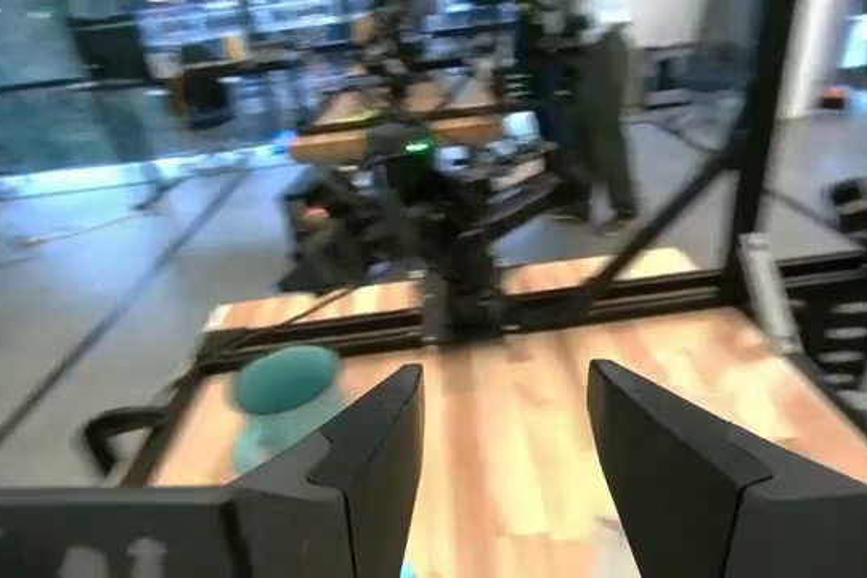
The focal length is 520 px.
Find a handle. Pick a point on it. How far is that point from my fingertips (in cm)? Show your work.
Where the fingertips would meet: at (504, 385), depth ≈ 11.0 cm
Handle: at (124, 419), depth ≈ 58.1 cm
Ahead = object depth − fingertip depth = 58.1 − 11.0 = 47.1 cm
Right of the fingertips ≈ -38.4 cm
Down from the fingertips ≈ 12.2 cm
Total distance = √(ahead² + right² + down²) = √(47.1² + (-38.4)² + 12.2²) = 62.0 cm
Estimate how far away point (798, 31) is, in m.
0.535
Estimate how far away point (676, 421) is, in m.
0.076
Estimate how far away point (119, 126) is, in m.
4.428
